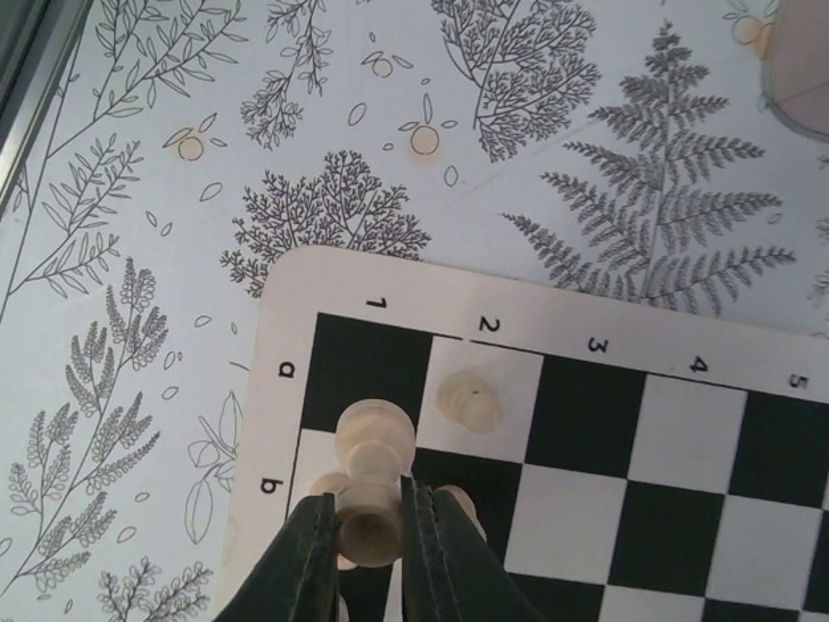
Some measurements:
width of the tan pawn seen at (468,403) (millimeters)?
roughly 22 millimeters
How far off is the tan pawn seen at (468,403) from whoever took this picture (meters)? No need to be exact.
roughly 0.17 meters
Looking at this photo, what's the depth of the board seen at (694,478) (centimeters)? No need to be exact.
roughly 19 centimeters
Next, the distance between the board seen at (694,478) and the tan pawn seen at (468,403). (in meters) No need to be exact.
roughly 0.09 meters
